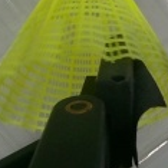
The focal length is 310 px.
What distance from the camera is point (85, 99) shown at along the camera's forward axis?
82 millimetres

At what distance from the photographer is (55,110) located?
8.0cm

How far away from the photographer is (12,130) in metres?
0.153

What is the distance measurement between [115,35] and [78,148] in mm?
47

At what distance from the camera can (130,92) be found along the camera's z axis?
0.083 meters

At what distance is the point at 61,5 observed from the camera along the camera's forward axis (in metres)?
0.109

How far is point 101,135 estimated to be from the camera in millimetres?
70

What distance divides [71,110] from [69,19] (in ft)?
0.129

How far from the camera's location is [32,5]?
0.146 m

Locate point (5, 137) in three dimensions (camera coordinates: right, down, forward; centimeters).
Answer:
(-3.5, 2.5, 15.4)

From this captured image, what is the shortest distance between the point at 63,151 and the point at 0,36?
95mm

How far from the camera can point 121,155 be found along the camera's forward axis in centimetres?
8.2

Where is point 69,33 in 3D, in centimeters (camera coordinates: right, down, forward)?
(-0.4, -1.7, 10.6)

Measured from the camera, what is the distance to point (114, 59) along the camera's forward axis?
0.319 ft

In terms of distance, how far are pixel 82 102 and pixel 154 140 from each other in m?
0.085

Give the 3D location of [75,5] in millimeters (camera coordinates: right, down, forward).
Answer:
(-2, -27, 107)
